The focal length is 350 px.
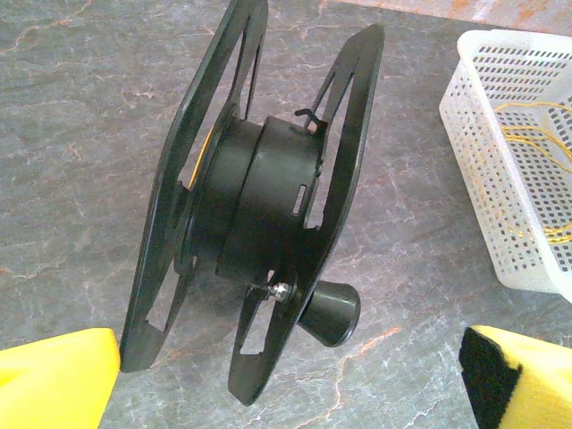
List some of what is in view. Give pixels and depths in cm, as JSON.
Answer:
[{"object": "black spool", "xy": [259, 206], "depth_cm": 20.0}, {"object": "small round knob", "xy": [331, 311], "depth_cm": 15.7}, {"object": "silver screw", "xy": [280, 289], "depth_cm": 16.2}]

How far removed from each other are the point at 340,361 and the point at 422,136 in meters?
0.33

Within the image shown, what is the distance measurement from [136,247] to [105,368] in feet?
0.95

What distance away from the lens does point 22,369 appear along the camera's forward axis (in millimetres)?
67

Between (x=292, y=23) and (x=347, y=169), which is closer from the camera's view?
(x=347, y=169)

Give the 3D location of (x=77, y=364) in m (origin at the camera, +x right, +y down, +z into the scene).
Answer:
(-0.044, 0.032, 0.076)

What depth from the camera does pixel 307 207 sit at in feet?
0.66

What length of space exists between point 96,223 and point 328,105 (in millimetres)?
267

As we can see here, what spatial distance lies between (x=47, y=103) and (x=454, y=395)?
55.1cm

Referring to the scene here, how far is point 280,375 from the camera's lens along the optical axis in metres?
0.34

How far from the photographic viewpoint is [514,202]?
37.3 centimetres

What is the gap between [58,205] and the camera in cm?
35.5

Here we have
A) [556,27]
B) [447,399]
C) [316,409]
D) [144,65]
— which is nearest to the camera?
[316,409]

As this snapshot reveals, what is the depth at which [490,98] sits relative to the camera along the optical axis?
533 millimetres

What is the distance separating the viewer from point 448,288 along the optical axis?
418 millimetres

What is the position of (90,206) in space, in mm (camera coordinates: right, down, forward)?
(-198, -10, 361)

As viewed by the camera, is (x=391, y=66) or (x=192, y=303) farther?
(x=391, y=66)

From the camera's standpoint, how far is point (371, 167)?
0.46 m
